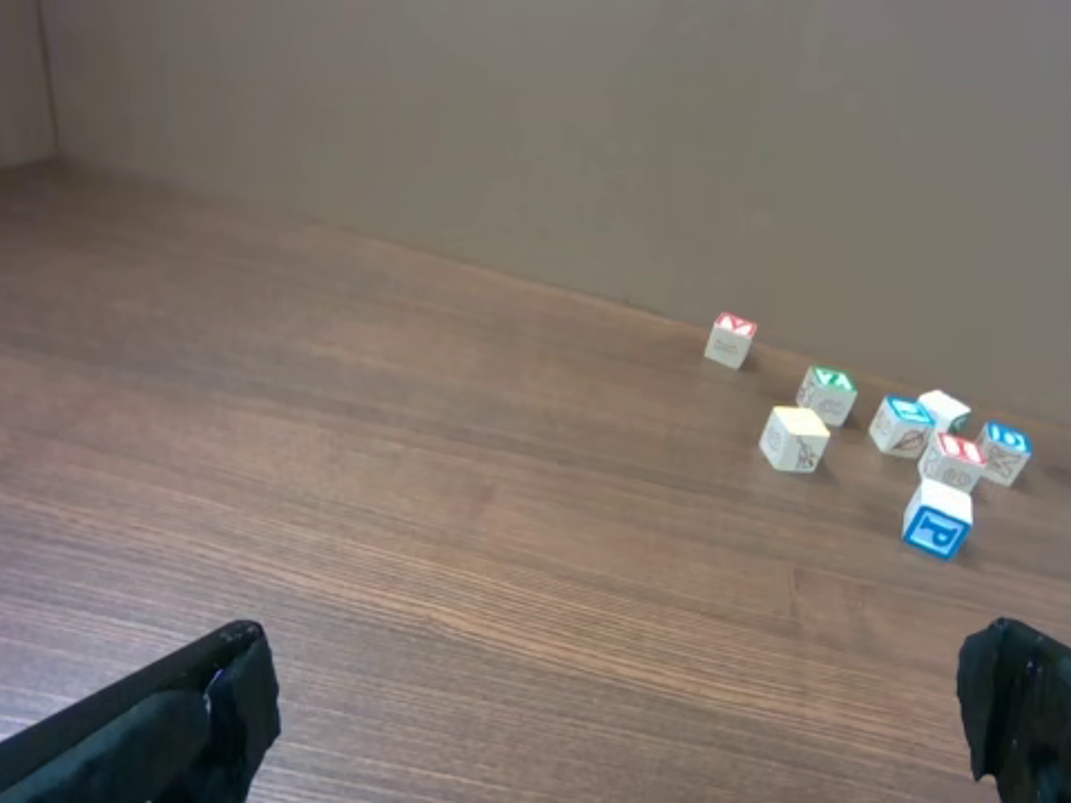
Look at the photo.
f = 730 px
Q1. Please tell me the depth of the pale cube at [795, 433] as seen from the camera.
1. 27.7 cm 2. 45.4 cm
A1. 2

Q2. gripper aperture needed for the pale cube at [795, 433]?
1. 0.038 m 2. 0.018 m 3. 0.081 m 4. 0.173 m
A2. 1

